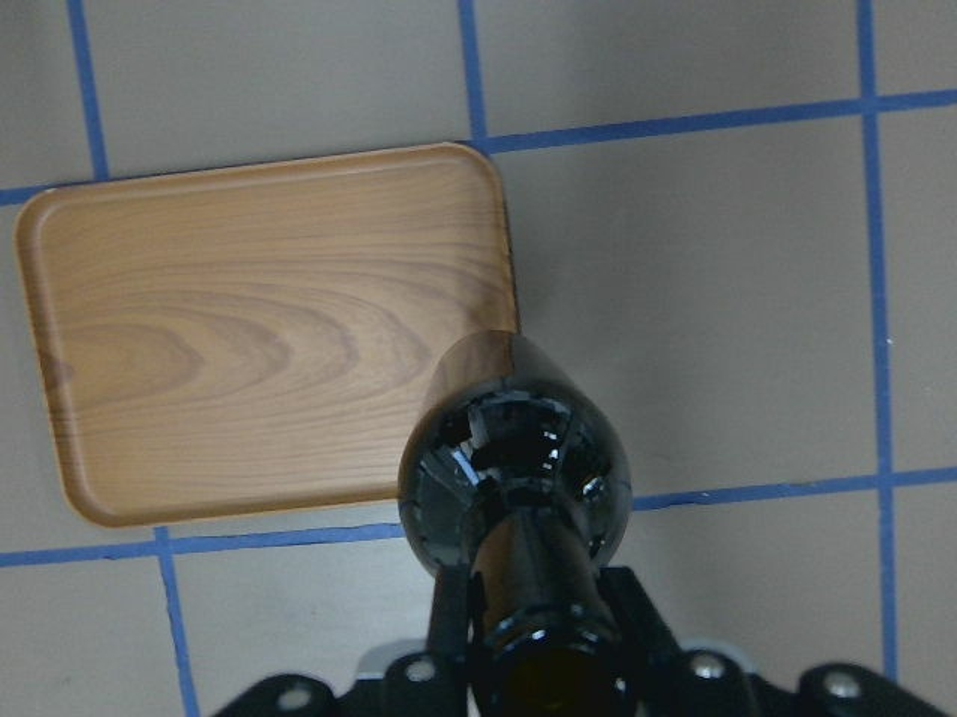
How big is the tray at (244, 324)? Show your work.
Physical size ~ 31.2 cm
Opposite edges: (41, 364), (515, 310)
Size in the image = sqrt((515 - 41)**2 + (364 - 310)**2) = 477 px
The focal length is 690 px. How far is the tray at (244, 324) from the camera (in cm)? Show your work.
Distance from the camera = focal length * physical size / size in the image = 690 * 31.2 / 477 = 45.1 cm
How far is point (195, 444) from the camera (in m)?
0.460
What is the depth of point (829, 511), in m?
0.463
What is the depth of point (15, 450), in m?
0.465
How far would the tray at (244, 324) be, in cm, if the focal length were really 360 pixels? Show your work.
Distance from the camera = focal length * physical size / size in the image = 360 * 31.2 / 477 = 23.5 cm
